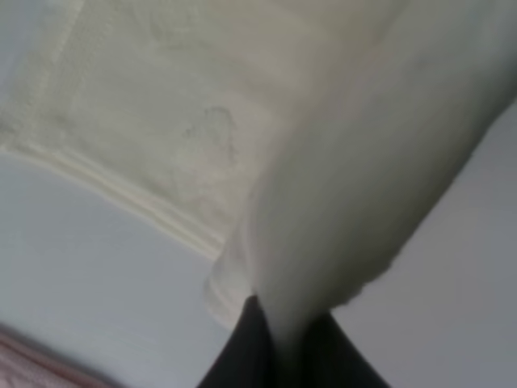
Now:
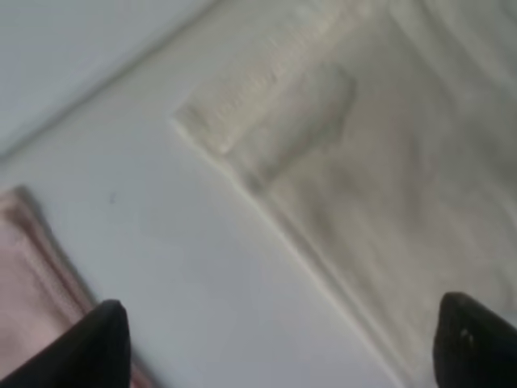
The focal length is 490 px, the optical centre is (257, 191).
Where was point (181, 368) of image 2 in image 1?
[95, 348]
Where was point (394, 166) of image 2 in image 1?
[193, 99]
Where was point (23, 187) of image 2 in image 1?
out of view
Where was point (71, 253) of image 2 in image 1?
out of view
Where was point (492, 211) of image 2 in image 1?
[291, 101]
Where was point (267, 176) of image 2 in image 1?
[91, 155]
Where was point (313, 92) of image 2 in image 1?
[95, 66]
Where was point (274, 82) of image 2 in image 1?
[58, 72]
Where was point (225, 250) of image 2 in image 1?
[86, 234]
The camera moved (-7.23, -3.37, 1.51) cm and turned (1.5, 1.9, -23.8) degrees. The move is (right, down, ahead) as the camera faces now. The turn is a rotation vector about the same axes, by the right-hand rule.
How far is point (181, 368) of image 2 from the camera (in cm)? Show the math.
Same point in image 1: (95, 348)
Lens distortion: small
With the camera's turn undone = (95, 348) rotated by (-1.5, -1.9, 23.8) degrees = (22, 280)
Parallax in x = 22 − 181 = -159 px
Pixels from centre = 22 − 257 = -235 px
Depth = (focal length × move right − pixels from centre × move ahead) ÷ parallax = (490 × (-7.23) − (-235) × 1.51) ÷ (-159) = (-3542.7 − (-354.85)) ÷ (-159) = -3187.85 ÷ (-159) = 20.0 cm
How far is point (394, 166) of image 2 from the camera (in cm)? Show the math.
Same point in image 1: (193, 99)
Lens distortion: small
With the camera's turn undone = (193, 99) rotated by (-1.5, -1.9, 23.8) degrees = (217, 90)
Parallax in x = 217 − 394 = -177 px
Pixels from centre = 217 − 257 = -40 px
Depth = (focal length × move right − pixels from centre × move ahead) ÷ parallax = (490 × (-7.23) − (-40) × 1.51) ÷ (-177) = (-3542.7 − (-60.4)) ÷ (-177) = -3482.3 ÷ (-177) = 19.7 cm
